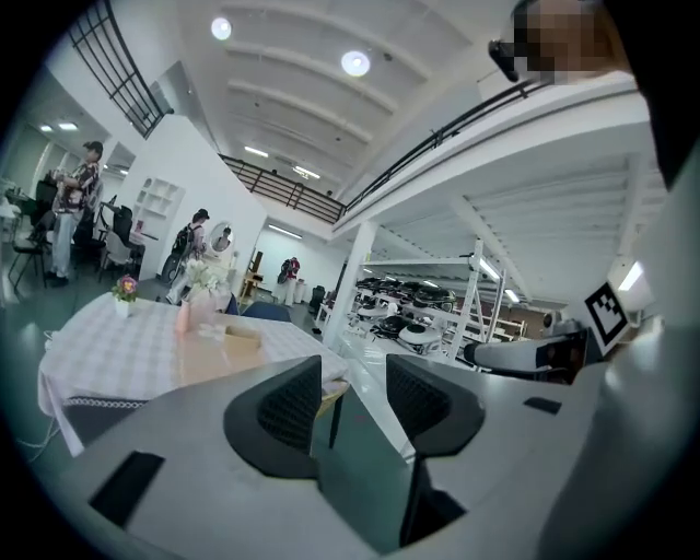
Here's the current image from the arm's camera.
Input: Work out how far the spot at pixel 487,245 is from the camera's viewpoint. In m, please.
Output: 2.14
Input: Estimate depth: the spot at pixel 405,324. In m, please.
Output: 1.66
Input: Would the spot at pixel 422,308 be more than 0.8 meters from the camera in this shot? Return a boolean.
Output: True
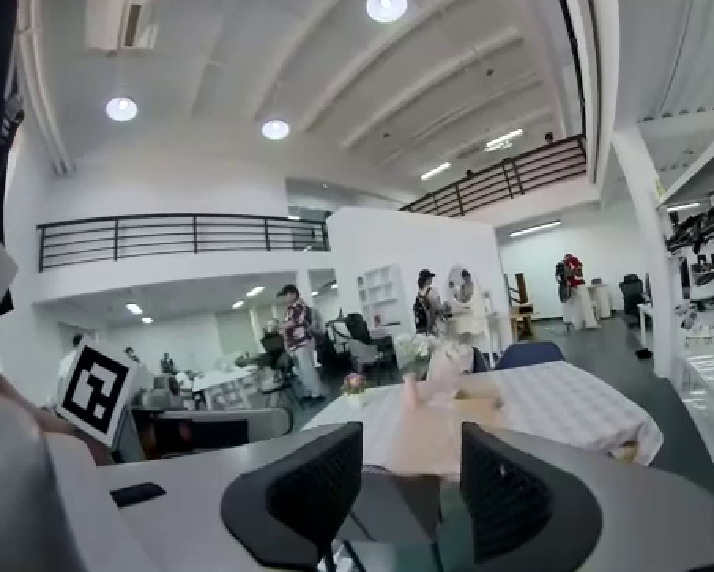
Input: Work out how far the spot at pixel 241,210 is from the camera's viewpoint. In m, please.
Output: 5.16
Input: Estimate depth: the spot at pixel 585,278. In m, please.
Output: 3.55
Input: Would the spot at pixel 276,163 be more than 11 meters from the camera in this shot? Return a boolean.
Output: False
